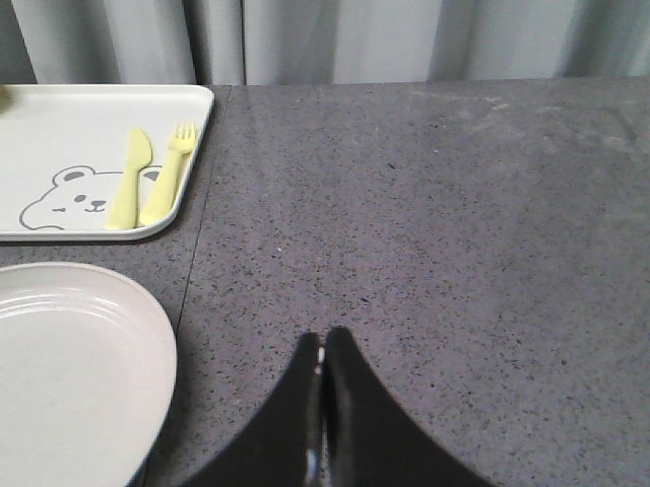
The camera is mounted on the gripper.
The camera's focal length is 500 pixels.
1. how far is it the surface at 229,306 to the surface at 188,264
5.4 cm
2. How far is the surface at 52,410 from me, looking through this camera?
28.0 cm
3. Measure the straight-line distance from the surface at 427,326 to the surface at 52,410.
22.6 cm
